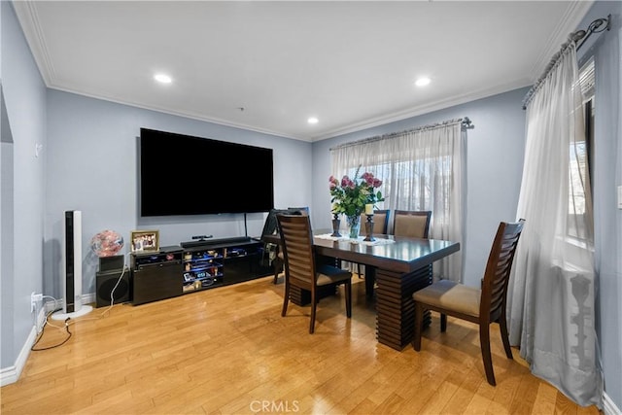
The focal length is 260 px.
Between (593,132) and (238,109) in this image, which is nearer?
(593,132)

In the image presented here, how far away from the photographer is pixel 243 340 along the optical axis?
86.2 inches

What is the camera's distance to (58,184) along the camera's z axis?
282 centimetres

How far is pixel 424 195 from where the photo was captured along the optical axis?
347cm

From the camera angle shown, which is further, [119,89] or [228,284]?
[228,284]

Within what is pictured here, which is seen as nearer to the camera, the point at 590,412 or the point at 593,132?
the point at 590,412

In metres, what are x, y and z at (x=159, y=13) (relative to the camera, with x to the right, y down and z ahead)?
(-1.04, -1.34, 1.78)

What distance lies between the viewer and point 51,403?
4.94 ft

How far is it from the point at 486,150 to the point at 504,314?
1.92 metres

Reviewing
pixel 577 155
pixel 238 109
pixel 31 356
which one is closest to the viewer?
pixel 577 155

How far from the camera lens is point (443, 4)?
1.70 meters

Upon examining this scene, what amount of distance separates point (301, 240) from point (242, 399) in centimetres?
119

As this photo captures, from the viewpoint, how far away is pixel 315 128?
15.1 feet

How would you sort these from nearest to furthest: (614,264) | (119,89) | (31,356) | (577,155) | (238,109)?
1. (614,264)
2. (577,155)
3. (31,356)
4. (119,89)
5. (238,109)

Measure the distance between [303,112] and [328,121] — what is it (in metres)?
0.63

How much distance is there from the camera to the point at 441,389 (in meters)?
1.61

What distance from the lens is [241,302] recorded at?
301cm

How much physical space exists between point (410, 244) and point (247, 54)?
2286 mm

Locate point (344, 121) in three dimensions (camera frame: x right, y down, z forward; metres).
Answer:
(0.55, -1.40, 4.23)

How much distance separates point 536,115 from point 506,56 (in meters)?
0.62

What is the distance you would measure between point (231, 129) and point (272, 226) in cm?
176

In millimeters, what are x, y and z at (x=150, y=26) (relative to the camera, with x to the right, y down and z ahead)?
(-1190, -1337, 1912)

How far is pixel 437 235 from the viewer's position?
3.31 m
